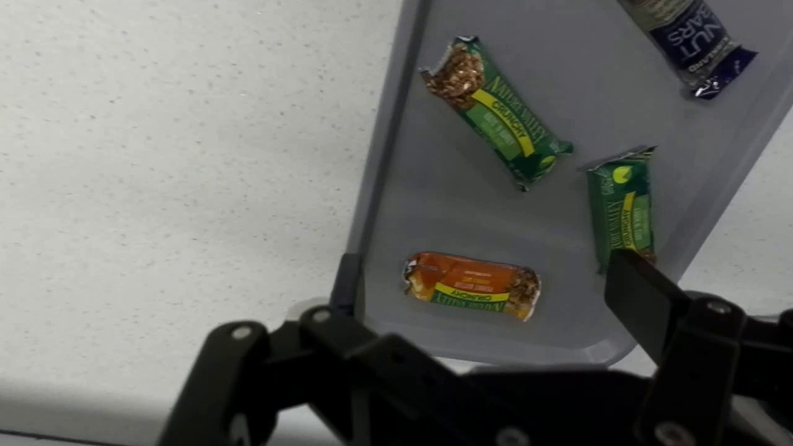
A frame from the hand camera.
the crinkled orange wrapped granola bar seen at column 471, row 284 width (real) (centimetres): 4
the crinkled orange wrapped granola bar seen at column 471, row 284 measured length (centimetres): 12
